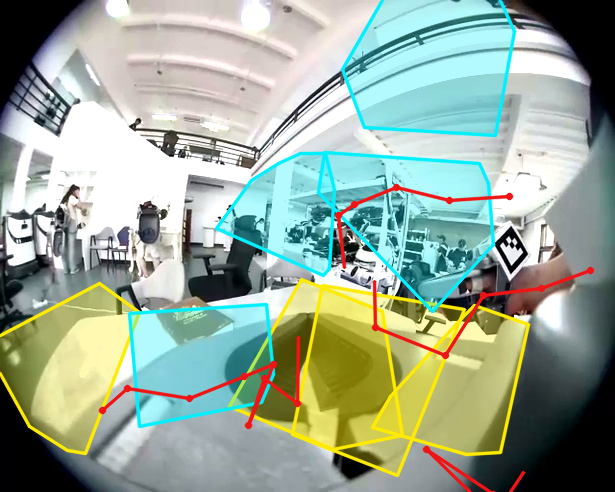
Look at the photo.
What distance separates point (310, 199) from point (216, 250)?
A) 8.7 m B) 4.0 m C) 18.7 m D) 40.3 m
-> B) 4.0 m
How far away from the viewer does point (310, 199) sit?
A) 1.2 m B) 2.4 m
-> B) 2.4 m
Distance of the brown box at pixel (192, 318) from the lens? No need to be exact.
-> 0.3 m.
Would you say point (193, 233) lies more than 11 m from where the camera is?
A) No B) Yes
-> A) No
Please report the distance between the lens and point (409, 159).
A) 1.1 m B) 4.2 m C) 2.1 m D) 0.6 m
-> C) 2.1 m
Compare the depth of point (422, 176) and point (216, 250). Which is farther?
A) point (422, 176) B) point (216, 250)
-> B) point (216, 250)
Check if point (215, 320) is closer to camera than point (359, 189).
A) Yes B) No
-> A) Yes
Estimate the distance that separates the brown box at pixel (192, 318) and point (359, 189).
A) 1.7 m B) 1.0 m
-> A) 1.7 m
